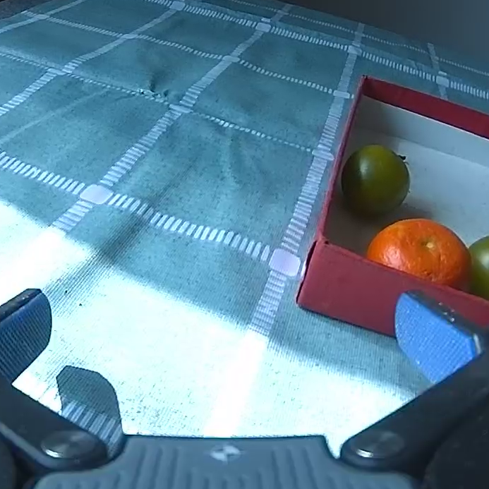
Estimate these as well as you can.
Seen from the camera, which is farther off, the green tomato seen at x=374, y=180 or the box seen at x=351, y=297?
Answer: The green tomato
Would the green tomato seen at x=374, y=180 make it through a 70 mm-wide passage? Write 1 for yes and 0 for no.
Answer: 1
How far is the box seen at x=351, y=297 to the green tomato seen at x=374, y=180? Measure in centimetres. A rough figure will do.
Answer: 7 cm
